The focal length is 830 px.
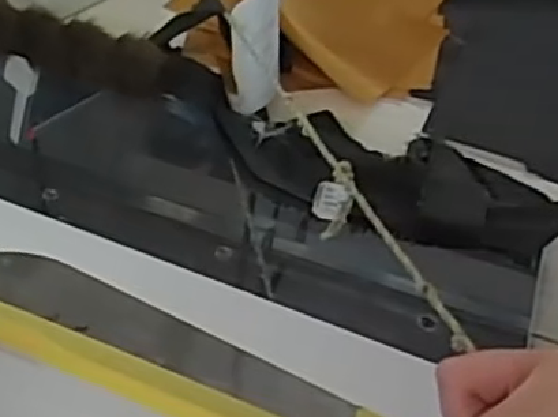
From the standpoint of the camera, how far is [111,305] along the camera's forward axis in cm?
47.0

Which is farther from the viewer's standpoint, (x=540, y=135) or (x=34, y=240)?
(x=540, y=135)

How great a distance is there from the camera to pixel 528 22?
745mm

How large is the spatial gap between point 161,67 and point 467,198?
235 millimetres

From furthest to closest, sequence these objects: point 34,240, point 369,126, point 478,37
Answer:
point 478,37, point 369,126, point 34,240

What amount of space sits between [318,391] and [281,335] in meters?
0.038

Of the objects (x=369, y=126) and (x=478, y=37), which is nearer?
(x=369, y=126)

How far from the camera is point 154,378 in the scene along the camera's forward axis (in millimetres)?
443

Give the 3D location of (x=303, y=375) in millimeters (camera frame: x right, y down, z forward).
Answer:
(11, 87, 457)

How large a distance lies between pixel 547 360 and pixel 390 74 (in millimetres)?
424

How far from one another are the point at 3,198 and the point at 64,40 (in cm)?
16.0

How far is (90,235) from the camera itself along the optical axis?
0.504 m

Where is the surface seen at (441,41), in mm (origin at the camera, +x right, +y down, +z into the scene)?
(127, -135, 695)

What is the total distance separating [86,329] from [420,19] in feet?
1.342

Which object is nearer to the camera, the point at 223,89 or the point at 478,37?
the point at 223,89

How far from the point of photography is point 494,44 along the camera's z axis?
0.711m

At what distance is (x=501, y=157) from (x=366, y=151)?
0.317 feet

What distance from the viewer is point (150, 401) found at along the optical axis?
1.423 feet

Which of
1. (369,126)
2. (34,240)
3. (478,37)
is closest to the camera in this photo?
(34,240)

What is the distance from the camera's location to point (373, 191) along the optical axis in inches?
21.58

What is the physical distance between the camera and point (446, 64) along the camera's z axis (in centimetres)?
68.1

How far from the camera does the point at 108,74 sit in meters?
0.615

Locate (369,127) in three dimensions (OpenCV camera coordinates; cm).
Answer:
(6.2, -5.9, 61.5)
